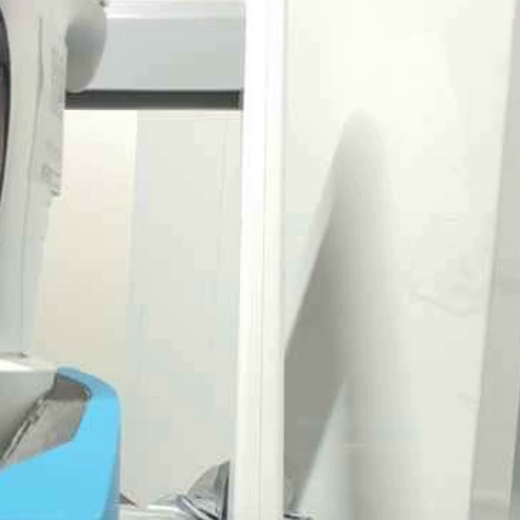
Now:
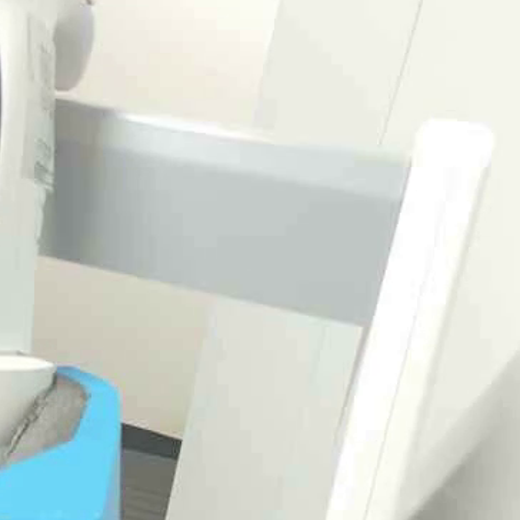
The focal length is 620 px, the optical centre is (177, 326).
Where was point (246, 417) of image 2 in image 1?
[173, 335]
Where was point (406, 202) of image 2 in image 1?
[248, 18]
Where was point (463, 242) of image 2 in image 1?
[284, 33]
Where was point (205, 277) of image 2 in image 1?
[137, 82]
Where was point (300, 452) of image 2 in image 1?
[220, 320]
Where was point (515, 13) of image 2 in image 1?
out of view
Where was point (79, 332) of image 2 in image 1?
out of view
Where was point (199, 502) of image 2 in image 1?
[144, 440]
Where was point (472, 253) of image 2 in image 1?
[300, 108]
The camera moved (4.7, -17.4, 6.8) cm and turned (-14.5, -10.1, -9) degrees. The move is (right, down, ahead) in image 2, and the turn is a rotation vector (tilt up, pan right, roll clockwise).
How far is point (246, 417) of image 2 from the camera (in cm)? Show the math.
Match in image 1: (173, 335)
Lens distortion: small
Corrected for the turn = (173, 335) rotated by (14.5, 10.1, 9) degrees = (296, 183)
Shift in y = 183 - 417 = -234 px
Pixels from centre = 183 - 326 = -143 px
Depth = (focal length · move down - pixels from centre · move ahead) / shift = (620 · (-17.4) - (-143) · 6.8) / (-234) = (-10788 - (-972.4)) / (-234) = -9815.6 / (-234) = 41.9 cm
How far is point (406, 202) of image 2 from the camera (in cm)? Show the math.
Match in image 1: (248, 18)
Lens distortion: small
Corrected for the turn = (248, 18) rotated by (14.5, 10.1, 9) degrees = (461, -205)
Shift in y = -205 - 202 = -407 px
Pixels from centre = -205 - 326 = -531 px
Depth = (focal length · move down - pixels from centre · move ahead) / shift = (620 · (-17.4) - (-531) · 6.8) / (-407) = (-10788 - (-3610.8)) / (-407) = -7177.2 / (-407) = 17.6 cm
